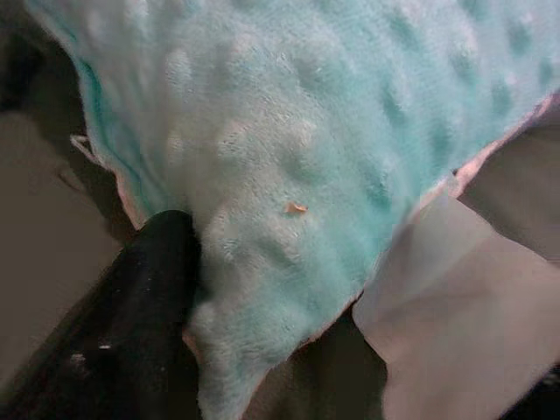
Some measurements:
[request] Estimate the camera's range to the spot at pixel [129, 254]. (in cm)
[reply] 7.2 centimetres
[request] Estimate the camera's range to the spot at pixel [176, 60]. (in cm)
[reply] 8.1 centimetres
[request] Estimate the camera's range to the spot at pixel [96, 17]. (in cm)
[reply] 9.9 centimetres
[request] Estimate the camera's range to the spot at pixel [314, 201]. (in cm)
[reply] 7.0 centimetres
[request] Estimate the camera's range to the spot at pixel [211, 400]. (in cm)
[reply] 7.3 centimetres
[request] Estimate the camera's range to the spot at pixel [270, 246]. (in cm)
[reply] 6.9 centimetres
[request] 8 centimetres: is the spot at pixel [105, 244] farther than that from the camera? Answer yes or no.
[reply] yes
